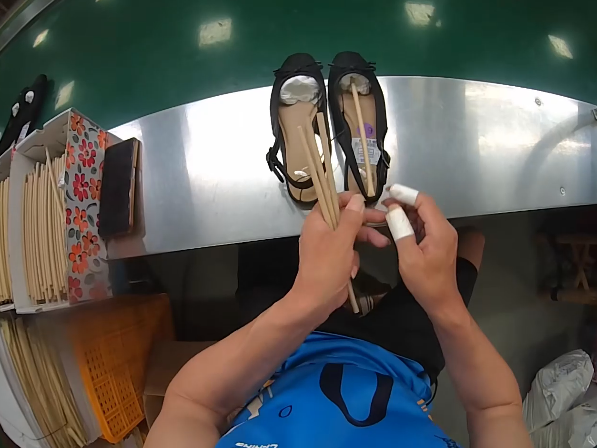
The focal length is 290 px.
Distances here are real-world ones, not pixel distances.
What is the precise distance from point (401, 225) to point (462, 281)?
39.9 centimetres

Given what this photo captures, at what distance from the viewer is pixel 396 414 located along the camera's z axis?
0.301 metres

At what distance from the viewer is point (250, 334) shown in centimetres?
30.2

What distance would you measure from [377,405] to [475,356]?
140mm

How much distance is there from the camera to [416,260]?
0.298 m

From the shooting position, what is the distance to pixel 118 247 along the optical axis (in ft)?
1.467

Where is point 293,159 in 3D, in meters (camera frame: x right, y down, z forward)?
(-0.008, -0.087, 0.395)

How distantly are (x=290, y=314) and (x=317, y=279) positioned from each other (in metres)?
0.047

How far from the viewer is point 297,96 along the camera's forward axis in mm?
406

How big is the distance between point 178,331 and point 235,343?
109.2 cm

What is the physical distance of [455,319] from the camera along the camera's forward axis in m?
0.286

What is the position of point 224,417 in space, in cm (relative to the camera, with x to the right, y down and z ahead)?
(-10.3, 24.7, 31.2)

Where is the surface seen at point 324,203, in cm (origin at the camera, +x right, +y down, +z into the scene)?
(3.0, -2.4, 33.3)

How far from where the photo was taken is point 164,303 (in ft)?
3.815

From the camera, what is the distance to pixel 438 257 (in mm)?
286

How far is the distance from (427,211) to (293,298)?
0.570 feet

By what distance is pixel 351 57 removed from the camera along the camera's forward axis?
1.310ft
